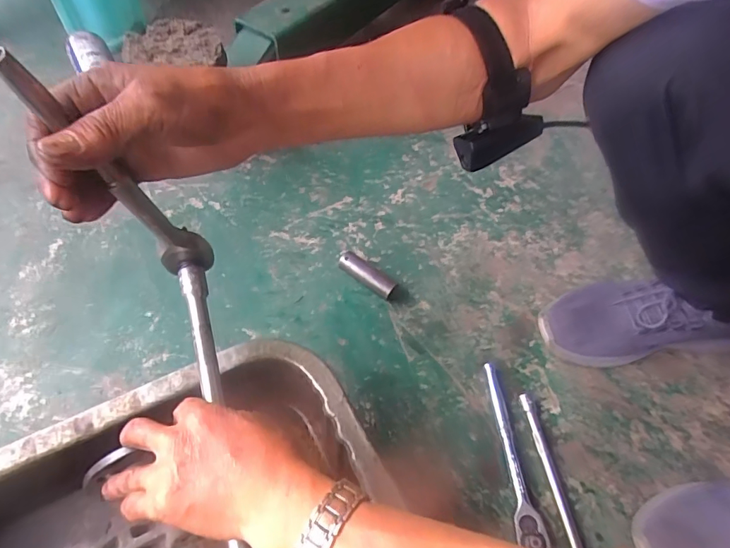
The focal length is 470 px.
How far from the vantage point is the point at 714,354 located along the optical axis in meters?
0.567

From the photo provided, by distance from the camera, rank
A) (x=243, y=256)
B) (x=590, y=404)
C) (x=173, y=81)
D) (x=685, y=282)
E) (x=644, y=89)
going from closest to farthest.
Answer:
(x=173, y=81), (x=644, y=89), (x=685, y=282), (x=590, y=404), (x=243, y=256)

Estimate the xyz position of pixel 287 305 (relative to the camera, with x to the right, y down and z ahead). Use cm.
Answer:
(-9.7, 4.0, 58.7)

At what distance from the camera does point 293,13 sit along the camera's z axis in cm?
73.4

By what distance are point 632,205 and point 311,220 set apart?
405mm

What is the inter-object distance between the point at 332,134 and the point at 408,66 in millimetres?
68

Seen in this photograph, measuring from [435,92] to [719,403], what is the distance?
0.498m

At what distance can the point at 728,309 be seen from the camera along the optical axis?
0.476 meters

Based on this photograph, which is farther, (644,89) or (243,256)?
(243,256)

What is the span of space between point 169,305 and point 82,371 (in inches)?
4.50

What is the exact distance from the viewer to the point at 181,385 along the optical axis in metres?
0.414

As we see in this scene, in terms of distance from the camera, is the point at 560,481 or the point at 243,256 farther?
the point at 243,256

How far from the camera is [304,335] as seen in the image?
0.567m

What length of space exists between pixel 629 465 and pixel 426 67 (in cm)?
45.7

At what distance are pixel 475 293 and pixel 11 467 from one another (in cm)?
50.3

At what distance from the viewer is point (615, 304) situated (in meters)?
0.538

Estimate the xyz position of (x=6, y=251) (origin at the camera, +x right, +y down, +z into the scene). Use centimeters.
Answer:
(-45.8, -2.9, 59.6)

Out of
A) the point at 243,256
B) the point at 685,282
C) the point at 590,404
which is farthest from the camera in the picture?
the point at 243,256

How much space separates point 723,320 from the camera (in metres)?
0.502

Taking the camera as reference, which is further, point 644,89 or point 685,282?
point 685,282

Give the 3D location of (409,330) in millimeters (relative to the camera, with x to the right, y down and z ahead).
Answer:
(55, 70, 576)

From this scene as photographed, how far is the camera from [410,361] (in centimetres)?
55.2

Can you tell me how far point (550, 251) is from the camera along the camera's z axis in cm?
65.4
